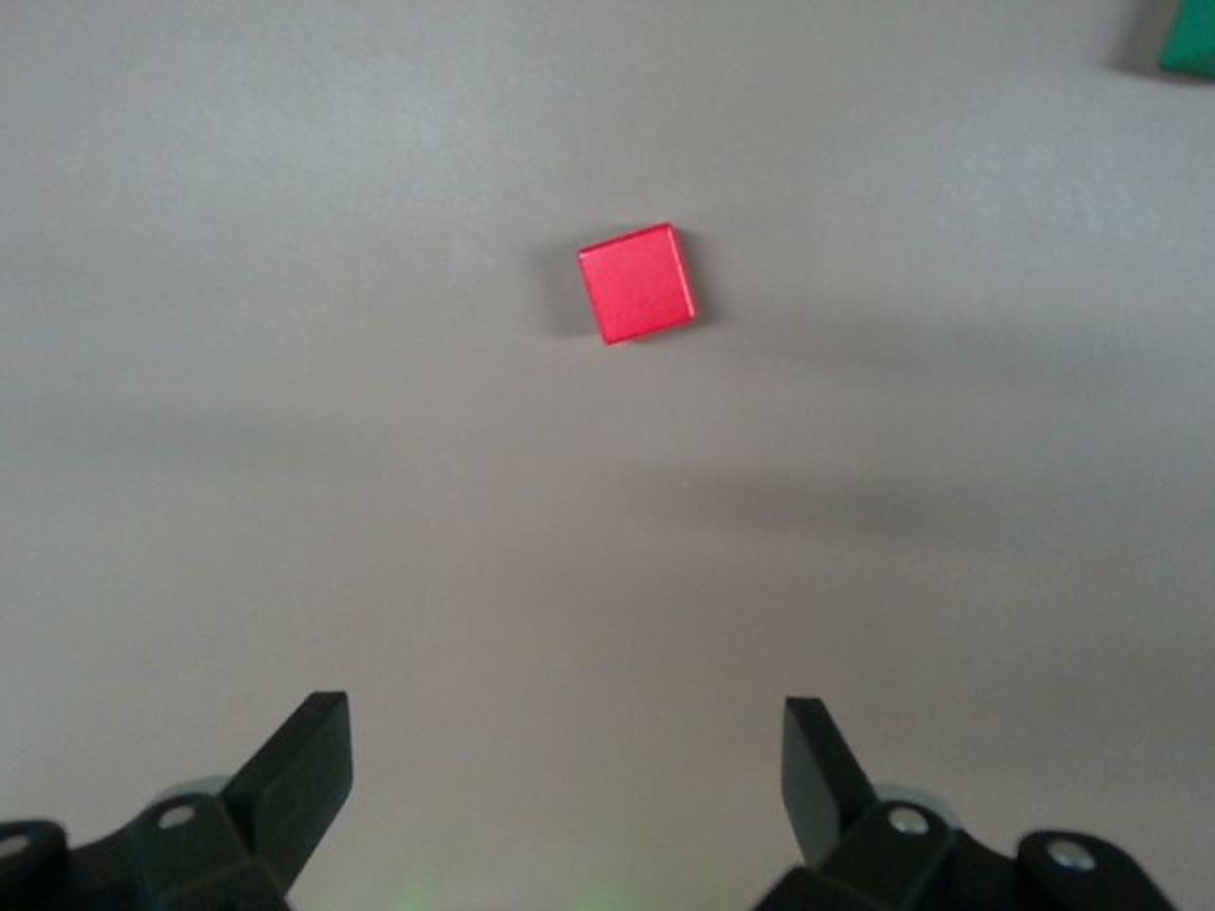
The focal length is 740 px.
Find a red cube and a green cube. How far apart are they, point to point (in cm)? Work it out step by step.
Red cube: pixel (636, 283), depth ≈ 37.1 cm
Green cube: pixel (1187, 38), depth ≈ 36.2 cm
Difference across the image ≈ 29.7 cm
Depth difference = 37.1 − 36.2 = 0.9 cm
Straight-line distance = √(difference across the image² + depth difference²) = √(29.7² + 0.9²) = 29.7 cm
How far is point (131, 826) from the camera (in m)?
0.10
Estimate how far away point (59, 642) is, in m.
0.50
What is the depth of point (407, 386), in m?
0.44
